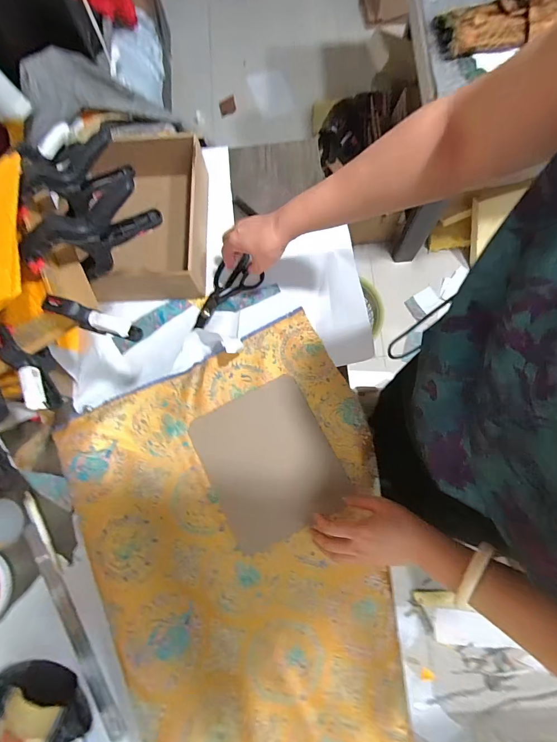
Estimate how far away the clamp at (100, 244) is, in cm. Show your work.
Opposite edges: (24, 236), (158, 227)
Real size ≈ 16.7 cm
Apparent size = √((158 - 24)² + (236 - 227)²) = 134 px
Focal length ≈ 360 px
Distance = focal length · real size / apparent size = 360 · 16.7 / 134 = 44.9 cm
